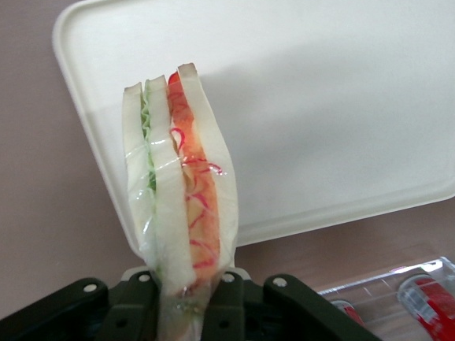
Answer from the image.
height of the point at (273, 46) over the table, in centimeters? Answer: 0.0 centimetres.
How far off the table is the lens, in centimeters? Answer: 29.0 centimetres.
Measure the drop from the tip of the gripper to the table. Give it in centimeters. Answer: 15.5 centimetres.
